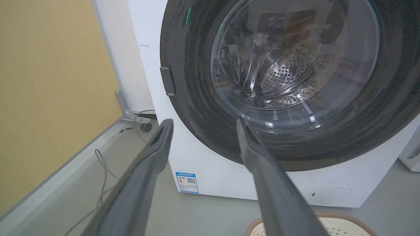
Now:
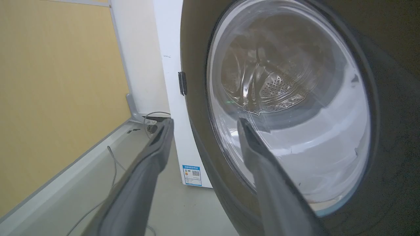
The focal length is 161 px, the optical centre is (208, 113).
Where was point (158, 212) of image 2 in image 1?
[150, 225]
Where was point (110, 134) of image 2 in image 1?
[100, 135]
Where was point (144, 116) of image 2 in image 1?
[136, 114]
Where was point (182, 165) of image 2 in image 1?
[175, 172]
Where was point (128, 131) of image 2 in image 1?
[121, 131]
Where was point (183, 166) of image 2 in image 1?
[177, 173]
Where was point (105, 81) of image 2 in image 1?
[90, 78]
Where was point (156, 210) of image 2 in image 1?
[148, 222]
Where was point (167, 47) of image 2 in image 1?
[145, 34]
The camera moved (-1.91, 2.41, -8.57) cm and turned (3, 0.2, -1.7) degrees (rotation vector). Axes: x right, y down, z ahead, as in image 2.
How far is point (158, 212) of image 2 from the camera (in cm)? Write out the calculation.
Same point in image 1: (150, 225)
Lens distortion: small
With the camera's turn undone = (150, 225) rotated by (-3, -0.2, 1.7) degrees = (144, 236)
Disparity in y = 236 - 212 = 24 px
Pixels from centre = 236 - 113 = 123 px
Depth = (focal length * move down - pixels from centre * move ahead) / disparity = (161 * 2.41 - 123 * (-8.57)) / 24 = (388.01 - (-1054.11)) / 24 = 1442.12 / 24 = 60.1 cm
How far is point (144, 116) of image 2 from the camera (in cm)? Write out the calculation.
Same point in image 1: (136, 114)
Lens distortion: small
With the camera's turn undone = (136, 114) rotated by (-3, -0.2, 1.7) degrees = (135, 120)
Disparity in x = 135 - 144 = -9 px, too small to triangulate
Depth by eye ≈ 119.2 cm
